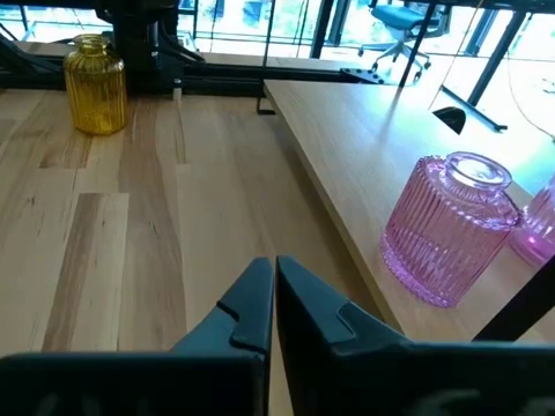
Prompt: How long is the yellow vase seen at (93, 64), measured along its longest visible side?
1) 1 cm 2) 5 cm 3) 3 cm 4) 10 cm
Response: 4

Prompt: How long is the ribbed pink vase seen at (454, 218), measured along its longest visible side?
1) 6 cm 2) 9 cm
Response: 2

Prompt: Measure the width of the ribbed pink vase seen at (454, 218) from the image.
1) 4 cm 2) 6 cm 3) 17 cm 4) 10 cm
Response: 2

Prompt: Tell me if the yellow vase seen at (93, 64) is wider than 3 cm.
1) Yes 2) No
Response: 1

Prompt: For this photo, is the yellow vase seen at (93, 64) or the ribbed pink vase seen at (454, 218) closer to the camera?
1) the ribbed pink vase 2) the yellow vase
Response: 1

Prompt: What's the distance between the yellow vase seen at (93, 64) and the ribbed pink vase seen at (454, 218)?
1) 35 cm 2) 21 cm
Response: 1

